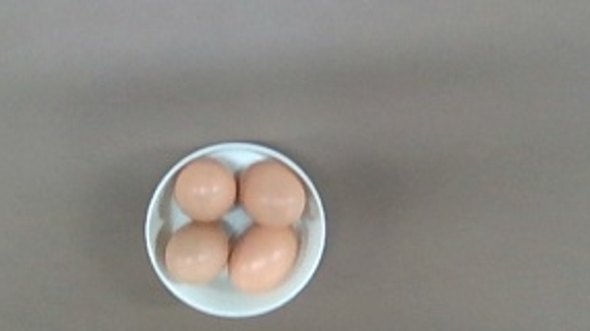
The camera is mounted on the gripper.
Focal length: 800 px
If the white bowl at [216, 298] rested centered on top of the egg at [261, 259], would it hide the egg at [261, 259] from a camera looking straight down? yes
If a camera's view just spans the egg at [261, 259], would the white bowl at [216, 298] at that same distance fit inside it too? no
